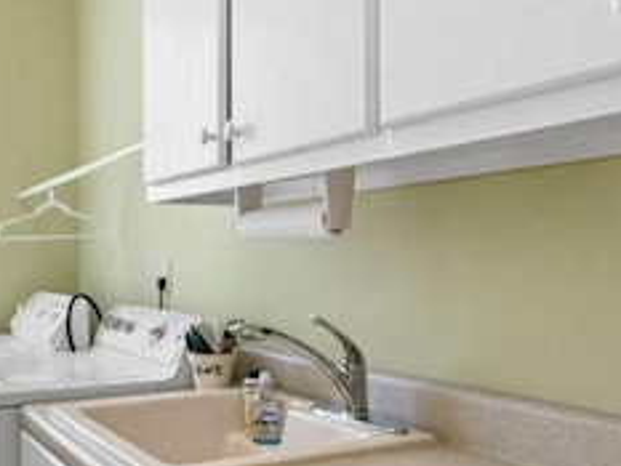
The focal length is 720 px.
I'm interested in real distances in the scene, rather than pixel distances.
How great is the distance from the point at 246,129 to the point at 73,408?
0.72m

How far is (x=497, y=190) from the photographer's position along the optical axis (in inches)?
51.9

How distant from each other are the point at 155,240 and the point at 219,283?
1.58 feet

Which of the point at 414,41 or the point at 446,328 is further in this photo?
the point at 446,328

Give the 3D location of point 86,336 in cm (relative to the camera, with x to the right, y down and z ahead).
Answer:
(-79, 36, 241)

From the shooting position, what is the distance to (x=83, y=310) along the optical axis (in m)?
2.44

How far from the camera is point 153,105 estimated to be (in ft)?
5.40

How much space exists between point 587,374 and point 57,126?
8.48 ft

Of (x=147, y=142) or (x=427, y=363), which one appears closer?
(x=427, y=363)

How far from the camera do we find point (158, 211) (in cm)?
245

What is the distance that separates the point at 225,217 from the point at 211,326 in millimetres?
336

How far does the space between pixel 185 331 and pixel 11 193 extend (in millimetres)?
1482

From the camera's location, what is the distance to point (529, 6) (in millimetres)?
847

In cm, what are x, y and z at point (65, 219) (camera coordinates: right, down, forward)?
(-111, -6, 311)

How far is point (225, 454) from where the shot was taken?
163 cm

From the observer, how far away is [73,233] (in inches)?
123

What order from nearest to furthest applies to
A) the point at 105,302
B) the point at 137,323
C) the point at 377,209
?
the point at 377,209 < the point at 137,323 < the point at 105,302

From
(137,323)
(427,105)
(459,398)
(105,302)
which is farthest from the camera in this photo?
(105,302)

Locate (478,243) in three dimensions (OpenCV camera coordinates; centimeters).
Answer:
(28, 2, 134)

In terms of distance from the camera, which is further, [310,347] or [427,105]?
[310,347]

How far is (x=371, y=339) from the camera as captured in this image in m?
1.54

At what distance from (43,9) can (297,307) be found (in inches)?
83.2

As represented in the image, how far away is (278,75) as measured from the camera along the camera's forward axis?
123 cm
